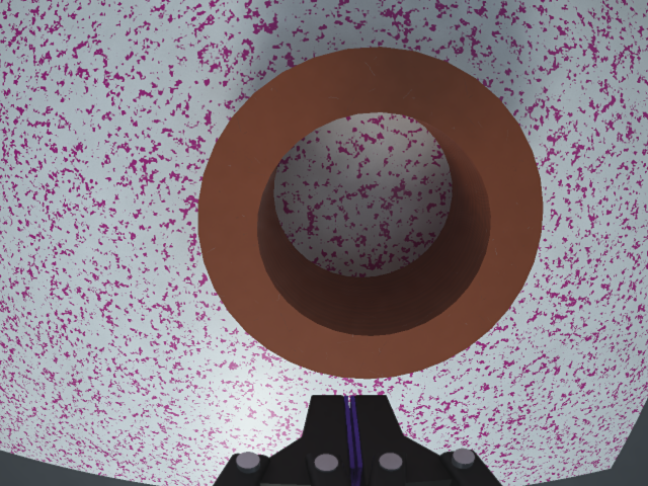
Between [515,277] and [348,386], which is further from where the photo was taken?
[348,386]

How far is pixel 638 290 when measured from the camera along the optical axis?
0.200 m

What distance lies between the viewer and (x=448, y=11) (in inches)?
6.11

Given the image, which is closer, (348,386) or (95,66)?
(95,66)

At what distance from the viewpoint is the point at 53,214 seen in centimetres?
18.6

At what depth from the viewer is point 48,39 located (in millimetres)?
156

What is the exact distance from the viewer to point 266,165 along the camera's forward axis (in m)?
0.131

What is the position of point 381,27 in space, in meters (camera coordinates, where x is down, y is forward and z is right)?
(-0.084, 0.158, 0.023)

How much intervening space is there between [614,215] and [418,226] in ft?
0.337

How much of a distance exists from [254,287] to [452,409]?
5.78 inches

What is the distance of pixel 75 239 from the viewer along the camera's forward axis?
0.627ft

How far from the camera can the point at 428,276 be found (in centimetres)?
17.4

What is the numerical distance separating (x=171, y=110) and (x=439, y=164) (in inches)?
4.50

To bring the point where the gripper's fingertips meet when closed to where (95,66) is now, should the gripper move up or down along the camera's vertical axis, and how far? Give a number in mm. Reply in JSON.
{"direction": "up", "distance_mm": 118}

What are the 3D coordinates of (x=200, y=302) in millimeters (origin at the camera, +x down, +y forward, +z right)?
(28, 202, -58)

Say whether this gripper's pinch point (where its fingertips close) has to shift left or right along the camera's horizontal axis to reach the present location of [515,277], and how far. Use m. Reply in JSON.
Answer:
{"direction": "right", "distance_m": 0.061}

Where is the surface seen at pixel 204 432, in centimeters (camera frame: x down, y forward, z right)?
(11.1, 23.4, -6.9)

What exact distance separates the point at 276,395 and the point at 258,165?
13.9 cm

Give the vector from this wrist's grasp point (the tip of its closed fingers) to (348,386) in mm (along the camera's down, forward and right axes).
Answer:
(32, 116, 7)

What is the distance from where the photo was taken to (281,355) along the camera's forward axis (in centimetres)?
15.5

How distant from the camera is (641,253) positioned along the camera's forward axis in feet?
0.631

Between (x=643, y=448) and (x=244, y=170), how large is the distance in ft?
7.306
